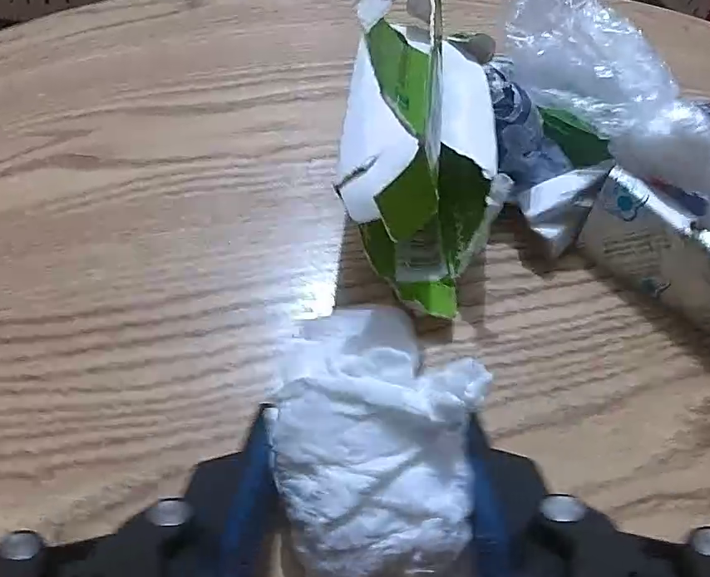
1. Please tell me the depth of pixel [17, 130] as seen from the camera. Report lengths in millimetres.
about 209 millimeters
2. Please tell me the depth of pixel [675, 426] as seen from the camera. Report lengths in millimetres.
about 134 millimeters
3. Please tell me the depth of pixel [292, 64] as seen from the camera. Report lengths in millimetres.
about 244 millimeters
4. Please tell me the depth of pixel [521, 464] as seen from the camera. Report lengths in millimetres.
about 95 millimeters
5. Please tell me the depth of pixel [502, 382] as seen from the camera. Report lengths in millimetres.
about 142 millimeters
